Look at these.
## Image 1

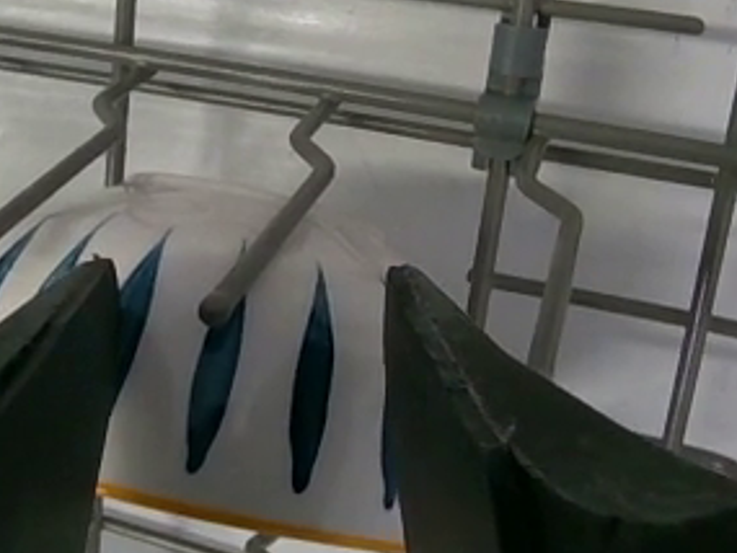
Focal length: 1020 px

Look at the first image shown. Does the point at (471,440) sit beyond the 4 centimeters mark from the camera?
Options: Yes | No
Yes
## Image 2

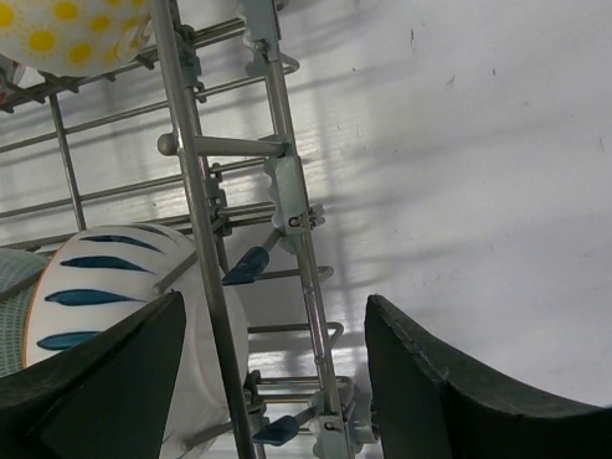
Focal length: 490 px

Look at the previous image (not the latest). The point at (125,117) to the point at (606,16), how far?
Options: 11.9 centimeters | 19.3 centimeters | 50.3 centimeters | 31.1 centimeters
11.9 centimeters
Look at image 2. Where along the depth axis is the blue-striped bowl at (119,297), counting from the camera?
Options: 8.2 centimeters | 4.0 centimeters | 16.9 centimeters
16.9 centimeters
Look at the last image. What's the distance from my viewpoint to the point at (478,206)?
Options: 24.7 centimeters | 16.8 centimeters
24.7 centimeters
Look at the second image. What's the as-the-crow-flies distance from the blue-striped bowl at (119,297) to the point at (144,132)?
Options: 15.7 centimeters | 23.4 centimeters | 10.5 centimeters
15.7 centimeters
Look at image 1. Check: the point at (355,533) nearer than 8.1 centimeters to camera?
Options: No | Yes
No
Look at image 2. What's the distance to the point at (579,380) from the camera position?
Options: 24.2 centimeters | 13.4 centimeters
24.2 centimeters
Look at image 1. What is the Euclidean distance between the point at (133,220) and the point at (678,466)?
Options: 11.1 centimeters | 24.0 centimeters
11.1 centimeters
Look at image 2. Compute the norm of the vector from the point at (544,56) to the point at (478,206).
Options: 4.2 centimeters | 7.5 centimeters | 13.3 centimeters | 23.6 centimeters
7.5 centimeters
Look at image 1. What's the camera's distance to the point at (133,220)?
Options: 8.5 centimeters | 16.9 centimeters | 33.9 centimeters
16.9 centimeters
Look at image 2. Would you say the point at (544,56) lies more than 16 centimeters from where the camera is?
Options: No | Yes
Yes
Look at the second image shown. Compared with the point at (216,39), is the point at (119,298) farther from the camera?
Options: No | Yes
No
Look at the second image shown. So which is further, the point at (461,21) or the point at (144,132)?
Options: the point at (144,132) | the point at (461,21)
the point at (144,132)
